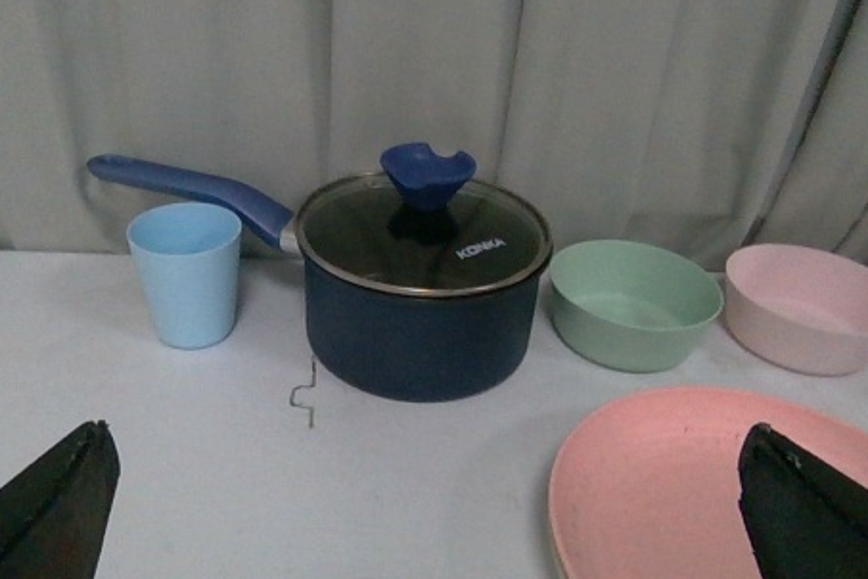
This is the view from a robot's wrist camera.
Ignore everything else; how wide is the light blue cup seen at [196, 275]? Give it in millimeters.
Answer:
64 millimeters
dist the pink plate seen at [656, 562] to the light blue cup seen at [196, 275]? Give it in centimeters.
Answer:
31.6 centimeters
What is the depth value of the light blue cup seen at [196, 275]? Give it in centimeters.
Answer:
50.3 centimeters
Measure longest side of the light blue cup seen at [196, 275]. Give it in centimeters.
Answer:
10.3 centimeters
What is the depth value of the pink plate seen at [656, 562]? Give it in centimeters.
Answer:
38.5 centimeters
